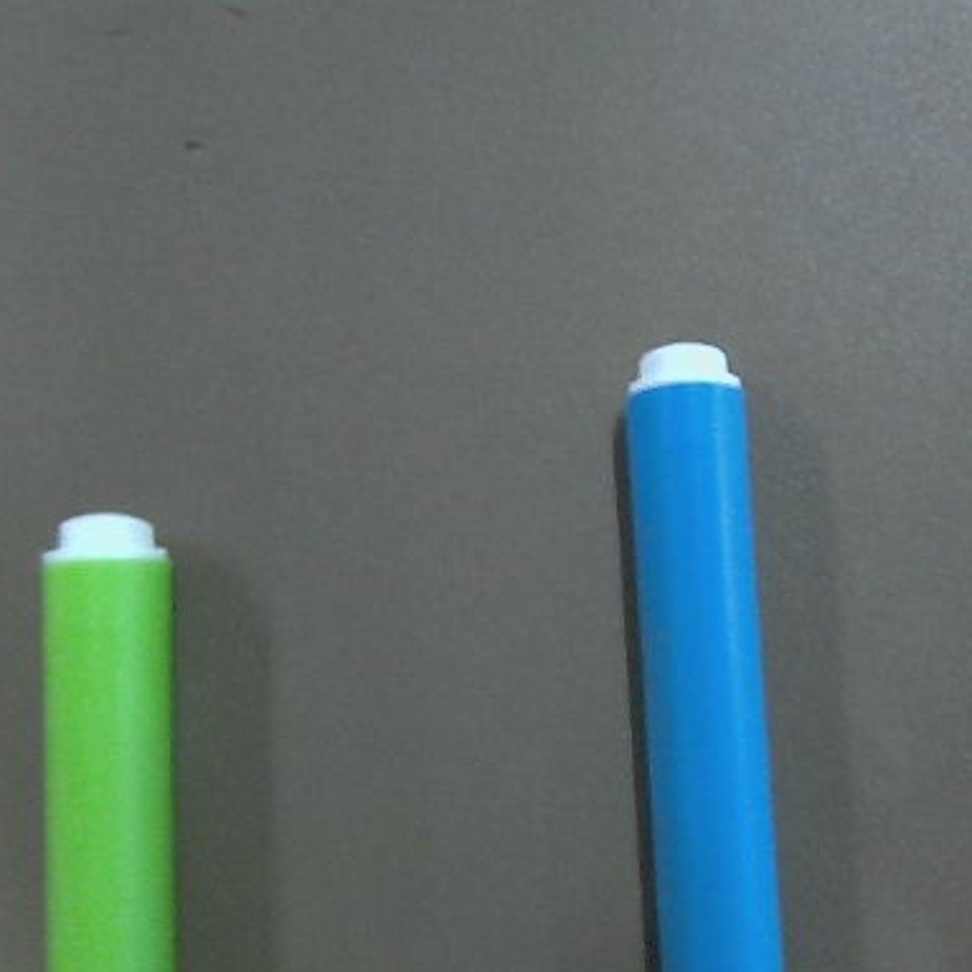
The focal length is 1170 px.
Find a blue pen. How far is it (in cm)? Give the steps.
Location: (689, 417)
Opposite edges: (649, 718), (763, 711)
Size in pixels = √((763 − 649)² + (718 − 711)²) = 114 px
Real size ≈ 1.4 cm
Distance from the camera = focal length × real size ÷ size in pixels = 1170 × 1.4 ÷ 114 = 14.4 cm
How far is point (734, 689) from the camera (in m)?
0.147
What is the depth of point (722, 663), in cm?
14.6
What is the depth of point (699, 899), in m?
0.144
